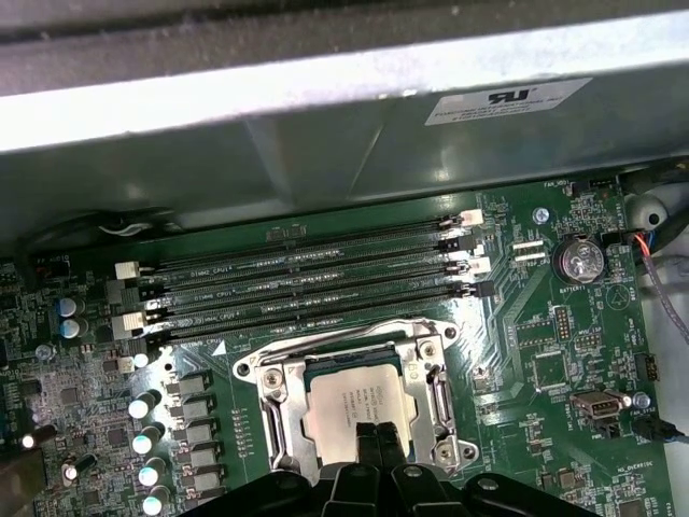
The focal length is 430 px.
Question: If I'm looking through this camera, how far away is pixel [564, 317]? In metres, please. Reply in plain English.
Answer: From where the picture was taken, pixel [564, 317] is about 0.200 metres away.

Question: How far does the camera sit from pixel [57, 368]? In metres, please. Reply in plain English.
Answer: Judging by eye, pixel [57, 368] is 0.182 metres from the camera.

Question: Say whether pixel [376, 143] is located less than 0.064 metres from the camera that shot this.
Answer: No.

